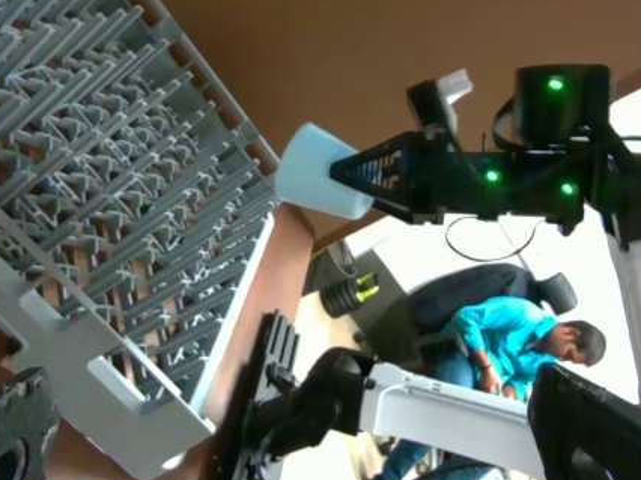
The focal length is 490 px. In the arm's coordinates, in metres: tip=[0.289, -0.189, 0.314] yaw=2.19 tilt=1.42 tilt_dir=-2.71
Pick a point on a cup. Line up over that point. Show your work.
Cup: at (318, 172)
Where the gripper would land: left of the picture
Offset right in the picture ≈ 0.140 m
Offset up in the picture ≈ 0.318 m
Picture right, in the arm's axes = (cos(yaw), sin(yaw)) = (cos(2.19), sin(2.19)) = (-0.580, 0.814)
Picture up, in the arm's axes = (-sin(yaw), cos(yaw)) = (-0.814, -0.580)
Move = offset right × picture right + offset up × picture up = 0.140 × (-0.580, 0.814) + 0.318 × (-0.814, -0.580) = (-0.340, -0.070) m
Target = tip + move = (0.289, -0.189) + (-0.340, -0.070) = (-0.051, -0.259) m
Length of the move = √((-0.340)² + (-0.070)²) = 0.347 m
Lined up already (within 0.02 m)? 0.347 ≥ 0.02, so no
